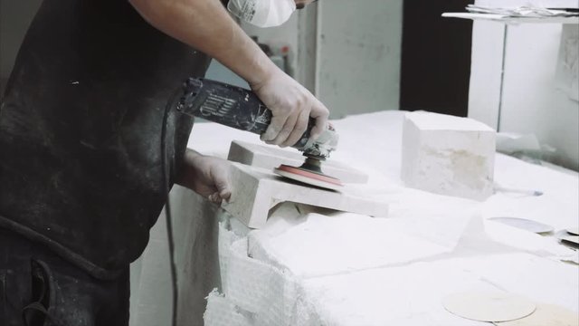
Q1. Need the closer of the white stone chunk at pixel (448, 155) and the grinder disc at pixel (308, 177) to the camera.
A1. Looks like the grinder disc.

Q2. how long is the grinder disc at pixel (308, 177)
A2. About 0.12 m.

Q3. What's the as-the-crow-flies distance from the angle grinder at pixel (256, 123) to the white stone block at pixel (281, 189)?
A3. About 0.15 m, straight-line.

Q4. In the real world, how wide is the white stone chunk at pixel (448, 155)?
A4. Approximately 0.17 m.

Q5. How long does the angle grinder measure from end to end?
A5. I'd say 0.31 m.

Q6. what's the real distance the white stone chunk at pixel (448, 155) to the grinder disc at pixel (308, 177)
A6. My estimate is 0.43 m.

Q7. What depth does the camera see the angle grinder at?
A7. The camera is 1.69 m from the angle grinder.

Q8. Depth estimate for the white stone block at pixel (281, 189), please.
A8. It's 1.77 m away.

